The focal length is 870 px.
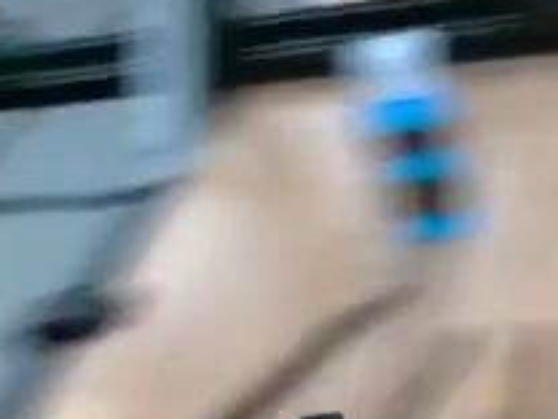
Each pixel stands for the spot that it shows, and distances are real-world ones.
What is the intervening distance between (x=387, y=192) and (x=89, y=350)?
0.173 metres

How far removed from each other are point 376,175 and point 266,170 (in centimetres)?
7.5

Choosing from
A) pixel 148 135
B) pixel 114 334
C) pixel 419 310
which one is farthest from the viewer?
pixel 148 135

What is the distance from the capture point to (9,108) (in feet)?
2.378

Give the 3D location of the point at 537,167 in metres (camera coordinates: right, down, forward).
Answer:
(0.138, -0.023, 0.450)

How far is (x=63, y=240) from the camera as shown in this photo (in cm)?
54.6

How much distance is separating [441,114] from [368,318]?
9.9 cm

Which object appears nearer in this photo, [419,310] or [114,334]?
[419,310]

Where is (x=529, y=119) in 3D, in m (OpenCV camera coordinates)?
(0.145, -0.052, 0.488)

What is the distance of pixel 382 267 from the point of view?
425 mm

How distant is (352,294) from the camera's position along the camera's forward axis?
0.418 m

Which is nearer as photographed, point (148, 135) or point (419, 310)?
point (419, 310)

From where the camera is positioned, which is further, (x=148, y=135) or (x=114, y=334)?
(x=148, y=135)

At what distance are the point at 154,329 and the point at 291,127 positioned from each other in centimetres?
17.9

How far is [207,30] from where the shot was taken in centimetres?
59.6

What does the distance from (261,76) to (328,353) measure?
0.933ft

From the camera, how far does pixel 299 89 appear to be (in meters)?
0.606

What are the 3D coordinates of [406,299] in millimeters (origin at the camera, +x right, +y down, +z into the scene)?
(60, 42, 401)

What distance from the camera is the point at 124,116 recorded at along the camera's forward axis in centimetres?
65.2

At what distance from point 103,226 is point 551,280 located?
278 millimetres

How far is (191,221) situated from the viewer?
514 millimetres

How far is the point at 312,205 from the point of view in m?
0.490

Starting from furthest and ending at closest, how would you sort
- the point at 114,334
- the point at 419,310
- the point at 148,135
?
the point at 148,135 > the point at 114,334 > the point at 419,310
